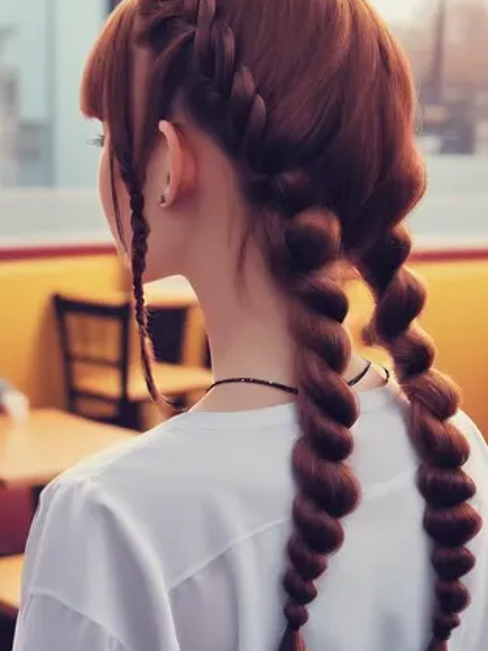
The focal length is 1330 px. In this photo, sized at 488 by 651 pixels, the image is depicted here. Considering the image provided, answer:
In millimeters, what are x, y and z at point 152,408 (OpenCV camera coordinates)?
(-385, 346, 5539)

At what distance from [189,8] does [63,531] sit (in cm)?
31

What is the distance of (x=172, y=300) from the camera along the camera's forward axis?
5.39 meters

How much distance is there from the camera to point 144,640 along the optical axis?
2.43 ft

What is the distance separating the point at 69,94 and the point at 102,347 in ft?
54.8

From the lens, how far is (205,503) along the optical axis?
0.75m

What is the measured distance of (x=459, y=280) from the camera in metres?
5.20

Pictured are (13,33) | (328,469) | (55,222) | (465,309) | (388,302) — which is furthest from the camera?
(13,33)

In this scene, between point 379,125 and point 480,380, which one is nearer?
point 379,125

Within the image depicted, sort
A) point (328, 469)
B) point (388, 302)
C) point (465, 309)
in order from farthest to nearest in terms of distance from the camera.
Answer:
point (465, 309) > point (388, 302) > point (328, 469)

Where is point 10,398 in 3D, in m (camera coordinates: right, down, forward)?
(-0.64, 0.20, 3.62)

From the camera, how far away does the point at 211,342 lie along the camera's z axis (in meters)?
0.84

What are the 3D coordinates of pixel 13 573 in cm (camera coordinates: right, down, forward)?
(-51, 55, 291)

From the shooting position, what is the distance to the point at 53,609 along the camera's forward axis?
74cm

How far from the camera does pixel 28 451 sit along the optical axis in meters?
3.25

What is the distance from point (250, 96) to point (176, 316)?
15.4ft

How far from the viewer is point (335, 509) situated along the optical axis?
2.54 feet

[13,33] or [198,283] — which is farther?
[13,33]

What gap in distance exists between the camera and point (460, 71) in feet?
52.6

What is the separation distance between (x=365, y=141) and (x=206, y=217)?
0.10 meters

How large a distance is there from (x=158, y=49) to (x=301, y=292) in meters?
0.17

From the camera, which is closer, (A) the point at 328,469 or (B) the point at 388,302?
(A) the point at 328,469

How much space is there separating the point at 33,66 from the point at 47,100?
2.57 ft
